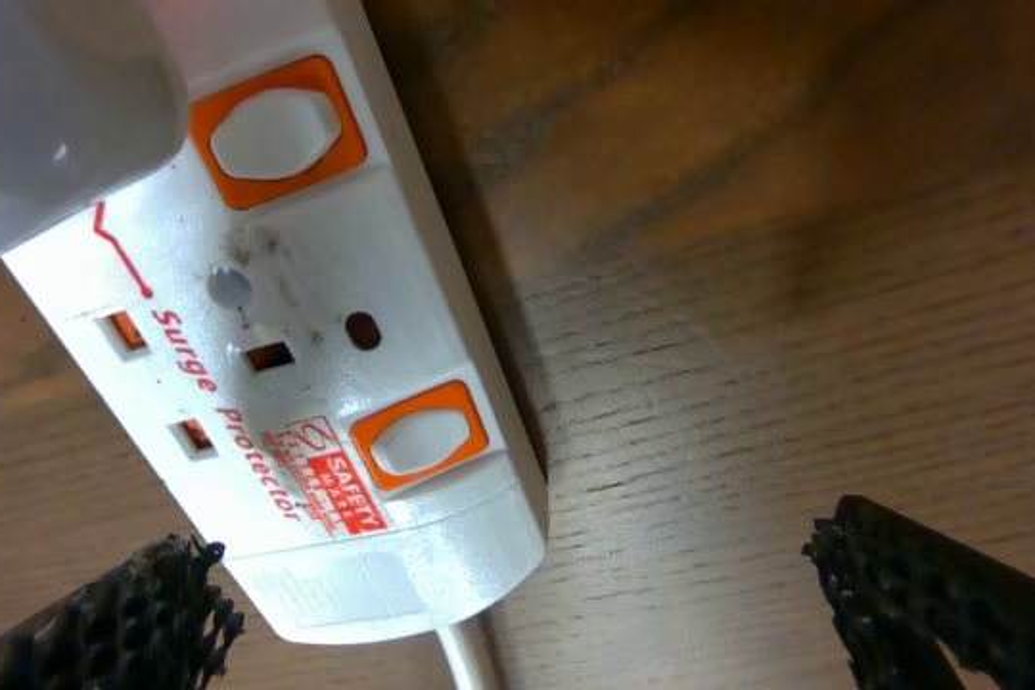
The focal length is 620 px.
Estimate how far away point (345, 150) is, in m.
0.089
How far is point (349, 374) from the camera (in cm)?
10.2
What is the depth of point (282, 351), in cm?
10.1
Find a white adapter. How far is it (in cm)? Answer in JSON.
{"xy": [250, 294], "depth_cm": 9.6}
